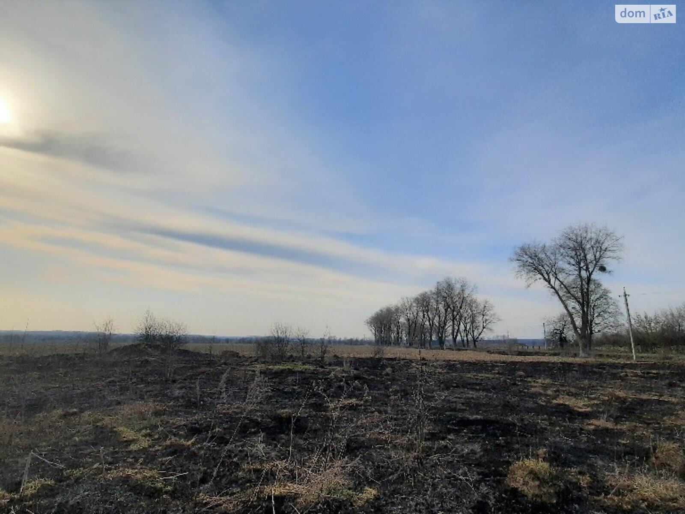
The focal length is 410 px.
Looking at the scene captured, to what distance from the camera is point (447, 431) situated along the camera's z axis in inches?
318

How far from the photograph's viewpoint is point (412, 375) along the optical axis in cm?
1741

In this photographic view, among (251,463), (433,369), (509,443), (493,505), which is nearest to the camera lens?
(493,505)

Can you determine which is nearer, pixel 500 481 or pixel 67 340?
pixel 500 481

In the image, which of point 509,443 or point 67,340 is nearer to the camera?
point 509,443

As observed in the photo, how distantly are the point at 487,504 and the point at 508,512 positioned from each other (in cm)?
26

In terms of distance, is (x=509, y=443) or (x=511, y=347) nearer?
(x=509, y=443)

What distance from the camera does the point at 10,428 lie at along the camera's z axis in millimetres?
8102

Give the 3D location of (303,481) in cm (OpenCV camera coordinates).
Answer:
(-52, 295, 535)

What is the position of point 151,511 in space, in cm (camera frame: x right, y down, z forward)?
(-224, 298, 477)

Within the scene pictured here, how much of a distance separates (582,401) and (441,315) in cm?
5944

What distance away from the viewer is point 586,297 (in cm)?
3728

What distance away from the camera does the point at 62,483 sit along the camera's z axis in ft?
18.0

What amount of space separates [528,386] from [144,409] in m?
12.6

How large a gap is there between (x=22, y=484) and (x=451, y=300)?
66.6 metres

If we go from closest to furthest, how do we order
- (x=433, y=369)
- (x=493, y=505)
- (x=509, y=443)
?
(x=493, y=505)
(x=509, y=443)
(x=433, y=369)

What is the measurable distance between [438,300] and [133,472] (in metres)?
67.2

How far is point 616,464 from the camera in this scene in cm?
620

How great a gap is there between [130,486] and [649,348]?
48.6 m

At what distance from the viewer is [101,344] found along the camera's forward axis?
86.8ft

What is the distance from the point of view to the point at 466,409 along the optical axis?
10148mm

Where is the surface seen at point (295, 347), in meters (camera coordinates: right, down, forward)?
(-3.24, 6.18, 27.86)

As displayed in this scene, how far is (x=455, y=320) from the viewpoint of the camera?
67.9m
